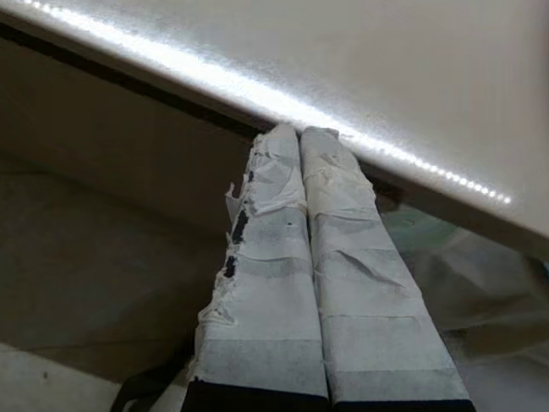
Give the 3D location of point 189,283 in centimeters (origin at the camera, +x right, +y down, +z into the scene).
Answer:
(-15.8, 14.2, 102.2)

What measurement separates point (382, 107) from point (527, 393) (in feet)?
3.75

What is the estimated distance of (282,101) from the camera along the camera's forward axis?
19.9 centimetres

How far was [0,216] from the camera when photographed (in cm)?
98.7

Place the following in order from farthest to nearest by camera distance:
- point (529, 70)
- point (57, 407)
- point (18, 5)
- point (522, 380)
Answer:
point (522, 380) > point (57, 407) > point (529, 70) > point (18, 5)

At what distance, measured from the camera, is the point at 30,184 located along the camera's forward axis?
1.00 metres

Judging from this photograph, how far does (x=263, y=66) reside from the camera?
19.9 cm

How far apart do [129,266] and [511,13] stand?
0.88 meters

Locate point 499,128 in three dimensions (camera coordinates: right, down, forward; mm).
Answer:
(88, -31, 218)

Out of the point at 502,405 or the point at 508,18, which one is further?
the point at 502,405

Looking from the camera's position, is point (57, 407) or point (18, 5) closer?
point (18, 5)

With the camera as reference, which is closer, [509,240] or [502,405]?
[509,240]

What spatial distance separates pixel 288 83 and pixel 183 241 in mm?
854

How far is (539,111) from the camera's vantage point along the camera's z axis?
0.730 feet

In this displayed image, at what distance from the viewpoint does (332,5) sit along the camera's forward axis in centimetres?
20.7

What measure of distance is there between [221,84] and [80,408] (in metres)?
0.93

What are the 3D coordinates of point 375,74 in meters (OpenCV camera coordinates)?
(0.038, -0.050, 0.209)

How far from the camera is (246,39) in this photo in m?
0.20

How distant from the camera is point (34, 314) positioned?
3.194 ft

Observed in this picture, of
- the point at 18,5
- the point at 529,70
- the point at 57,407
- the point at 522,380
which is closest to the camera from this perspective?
the point at 18,5

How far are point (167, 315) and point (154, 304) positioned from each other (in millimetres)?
31

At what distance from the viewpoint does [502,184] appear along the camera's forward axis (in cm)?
21.6

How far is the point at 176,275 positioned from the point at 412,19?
0.86 m
